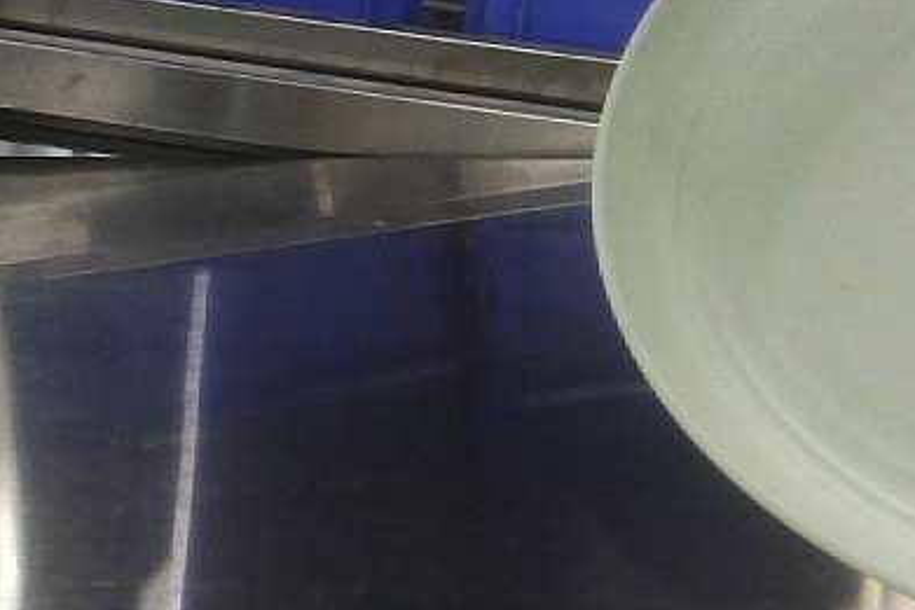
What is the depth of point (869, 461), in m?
0.249
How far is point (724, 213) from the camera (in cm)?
29.1
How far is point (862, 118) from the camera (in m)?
0.293
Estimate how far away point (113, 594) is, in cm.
30.6
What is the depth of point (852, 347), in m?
0.262
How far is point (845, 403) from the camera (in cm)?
25.7
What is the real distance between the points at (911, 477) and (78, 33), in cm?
58.3
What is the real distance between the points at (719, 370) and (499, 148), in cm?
41.3
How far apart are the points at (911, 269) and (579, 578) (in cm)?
11.7
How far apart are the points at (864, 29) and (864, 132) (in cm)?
3.4
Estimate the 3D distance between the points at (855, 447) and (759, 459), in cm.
2.2
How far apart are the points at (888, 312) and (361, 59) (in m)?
0.477
